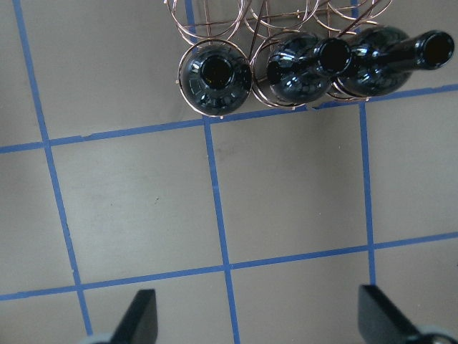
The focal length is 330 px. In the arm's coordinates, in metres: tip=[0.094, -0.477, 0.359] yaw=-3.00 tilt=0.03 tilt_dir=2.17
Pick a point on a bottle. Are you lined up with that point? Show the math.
Bottle: pixel (387, 56)
Spot straight below the gripper: (236, 182)
Error right in the picture ≈ 0.132 m
Error up in the picture ≈ 0.143 m
Picture right, in the arm's axes = (cos(yaw), sin(yaw)) = (cos(-3.00), sin(-3.00)) = (-0.990, -0.141)
Picture up, in the arm's axes = (-sin(yaw), cos(yaw)) = (0.141, -0.990)
Move = error right * picture right + error up * picture up = 0.132 * (-0.990, -0.141) + 0.143 * (0.141, -0.990) = (-0.111, -0.160) m
New position = tip + move = (0.094, -0.477) + (-0.111, -0.160) = (-0.017, -0.637) m
Distance to move = sqrt((-0.111)^2 + (-0.160)^2) = 0.195 m
Lined up (within 0.02 m)? 0.195 >= 0.02, so no
